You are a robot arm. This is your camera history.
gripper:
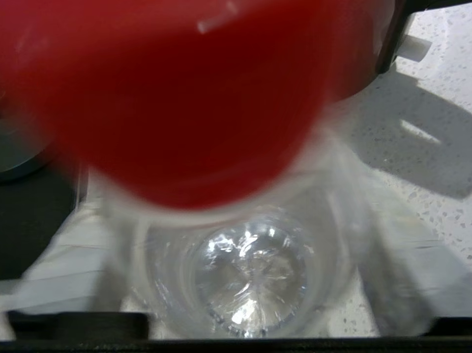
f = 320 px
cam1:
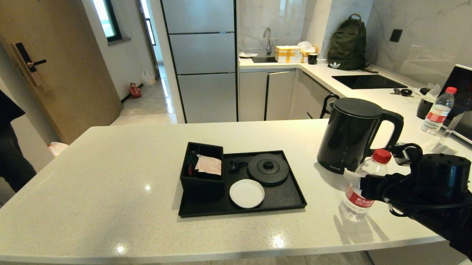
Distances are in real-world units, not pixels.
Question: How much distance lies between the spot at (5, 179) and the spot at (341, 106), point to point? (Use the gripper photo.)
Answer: Roughly 10.7 inches.

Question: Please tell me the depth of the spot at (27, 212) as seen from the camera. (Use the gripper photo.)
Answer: 9.2 inches from the camera.

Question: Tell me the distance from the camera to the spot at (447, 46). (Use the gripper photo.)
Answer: I'd estimate 10.0 inches.

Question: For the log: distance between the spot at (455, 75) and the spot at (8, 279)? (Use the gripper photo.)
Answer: approx 14.2 inches

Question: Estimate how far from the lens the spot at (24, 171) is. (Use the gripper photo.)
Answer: Approximately 9.4 inches.

